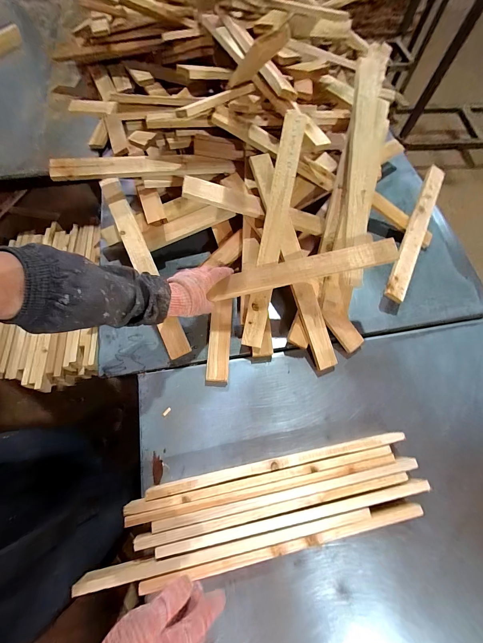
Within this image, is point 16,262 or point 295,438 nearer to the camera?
point 16,262

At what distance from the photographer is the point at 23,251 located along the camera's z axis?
0.314 metres

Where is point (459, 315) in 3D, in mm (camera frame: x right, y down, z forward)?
(550, -15, 673)

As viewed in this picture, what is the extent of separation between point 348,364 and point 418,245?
0.386 meters

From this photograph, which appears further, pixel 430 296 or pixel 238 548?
pixel 430 296

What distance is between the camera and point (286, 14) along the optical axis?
0.788 metres

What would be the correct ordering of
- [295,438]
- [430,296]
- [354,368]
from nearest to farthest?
[295,438] → [354,368] → [430,296]

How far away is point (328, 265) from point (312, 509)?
0.456 m

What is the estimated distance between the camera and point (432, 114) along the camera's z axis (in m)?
2.011

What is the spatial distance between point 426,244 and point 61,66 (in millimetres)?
1443

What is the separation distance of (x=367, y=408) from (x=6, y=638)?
0.702 m

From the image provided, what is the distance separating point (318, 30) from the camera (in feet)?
2.819

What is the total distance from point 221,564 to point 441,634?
0.396 metres

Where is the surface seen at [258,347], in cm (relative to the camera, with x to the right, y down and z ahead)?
(3.7, 5.9, 60.1)

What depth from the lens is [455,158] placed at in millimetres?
1840

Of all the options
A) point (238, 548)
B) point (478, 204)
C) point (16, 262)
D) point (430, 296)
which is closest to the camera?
point (16, 262)

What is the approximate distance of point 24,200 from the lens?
1619 mm

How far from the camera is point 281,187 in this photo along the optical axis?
56.6 cm

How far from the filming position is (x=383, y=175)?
2.840 feet

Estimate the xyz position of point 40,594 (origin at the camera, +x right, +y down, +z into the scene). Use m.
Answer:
(-0.330, 0.447, 0.437)

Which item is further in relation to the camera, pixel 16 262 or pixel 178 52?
pixel 178 52

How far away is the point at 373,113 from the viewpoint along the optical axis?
0.596m

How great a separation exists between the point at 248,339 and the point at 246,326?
2.9 cm
